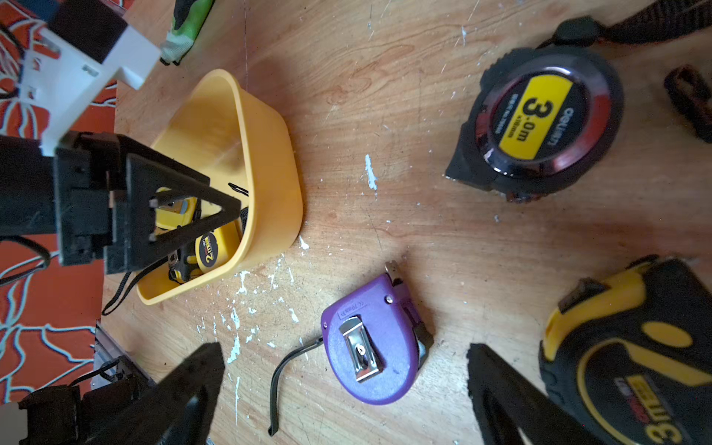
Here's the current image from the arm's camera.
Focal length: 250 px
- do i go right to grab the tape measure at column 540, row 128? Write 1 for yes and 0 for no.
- 1
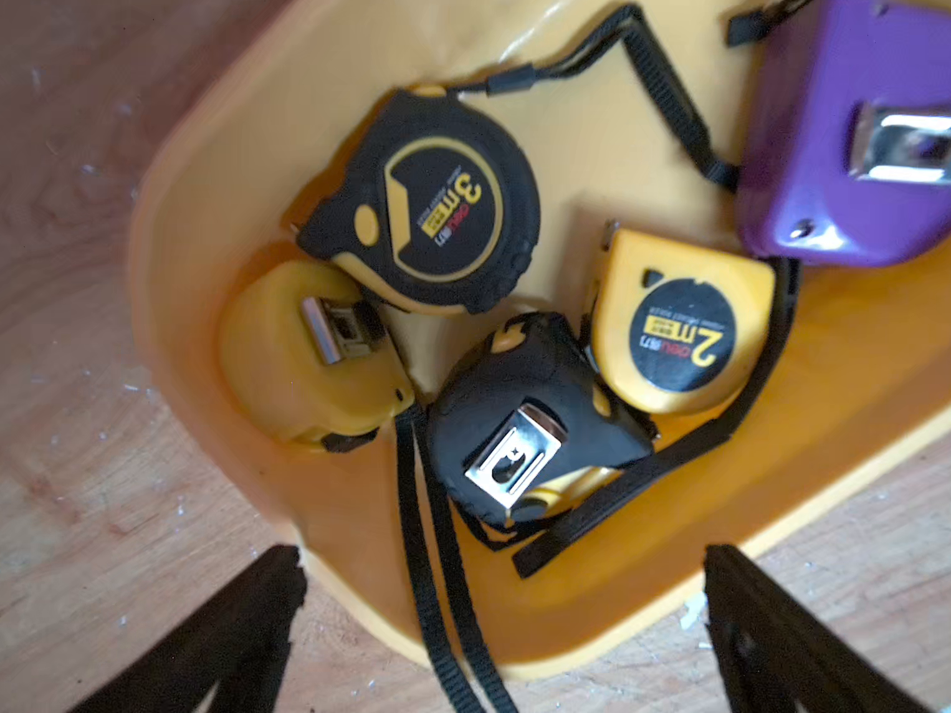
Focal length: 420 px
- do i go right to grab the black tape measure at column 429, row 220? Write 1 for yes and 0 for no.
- 0
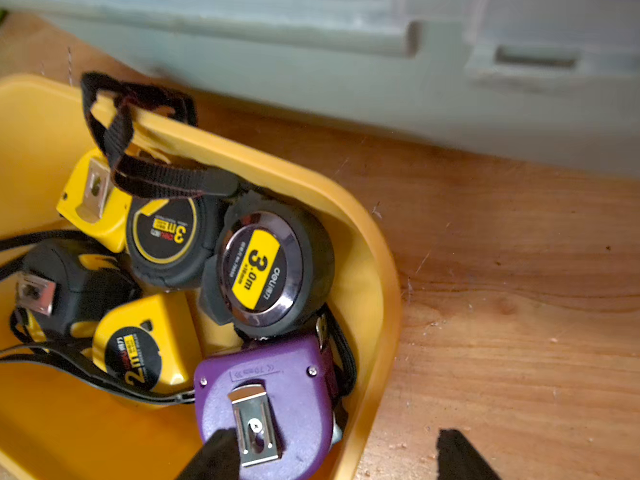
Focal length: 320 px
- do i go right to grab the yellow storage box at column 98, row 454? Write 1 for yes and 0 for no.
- 0
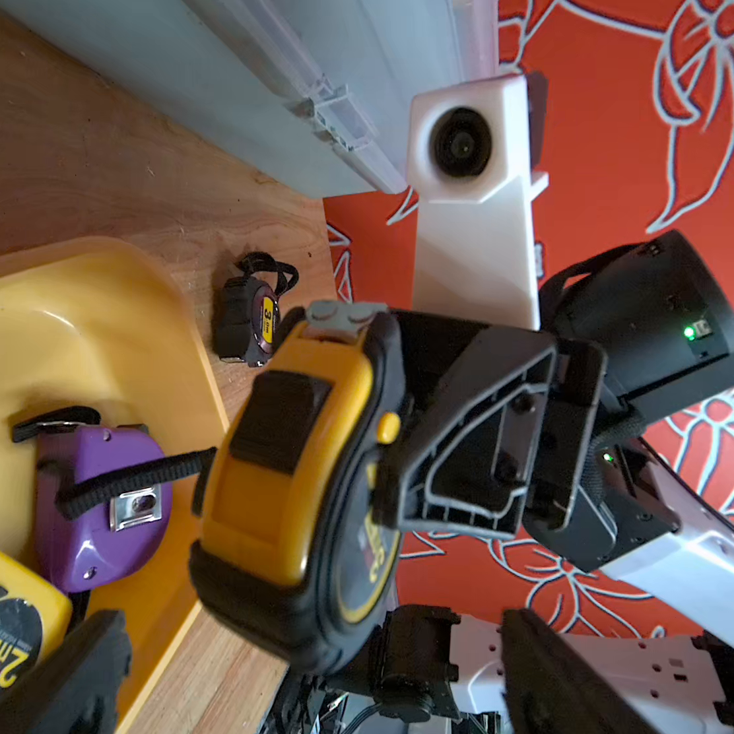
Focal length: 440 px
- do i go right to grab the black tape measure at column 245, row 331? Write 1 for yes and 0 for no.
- 0
